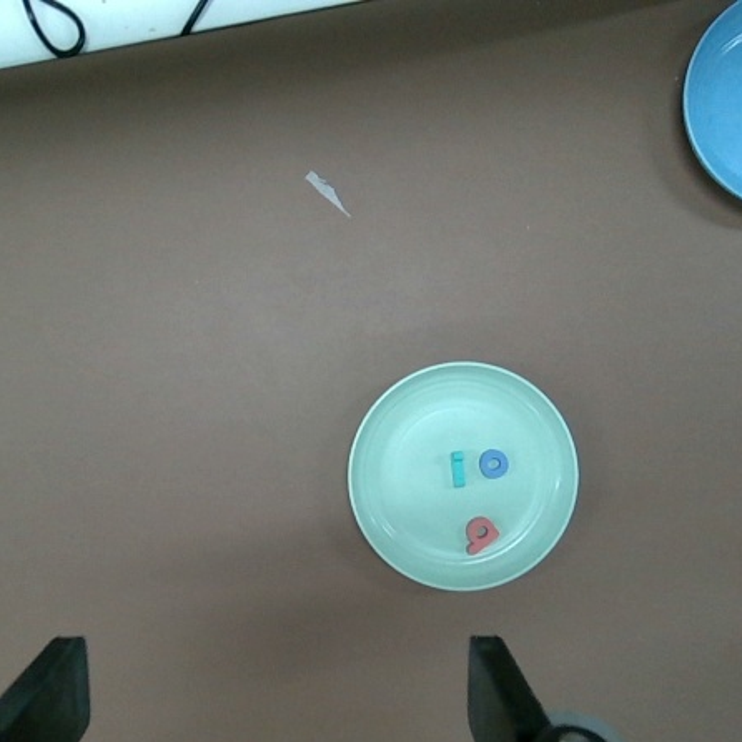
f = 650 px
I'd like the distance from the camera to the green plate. 0.569m
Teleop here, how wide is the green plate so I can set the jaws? 0.197m
